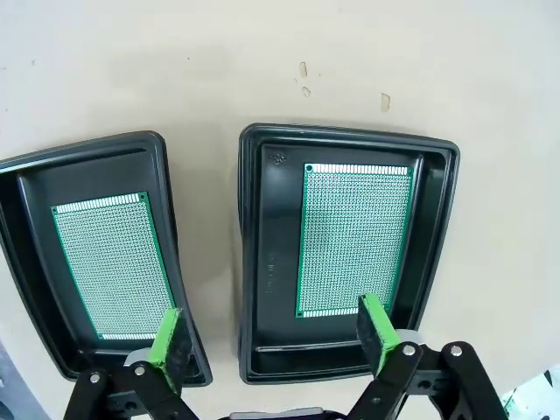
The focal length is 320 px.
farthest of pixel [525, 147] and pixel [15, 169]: Pixel [525, 147].
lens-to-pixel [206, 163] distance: 19.0 centimeters.
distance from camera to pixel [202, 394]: 25.1 centimeters.
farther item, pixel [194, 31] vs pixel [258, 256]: Pixel [258, 256].
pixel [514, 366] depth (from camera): 32.2 centimeters.
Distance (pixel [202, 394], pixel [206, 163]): 20.6 centimeters.
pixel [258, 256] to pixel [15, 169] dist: 17.3 centimeters.
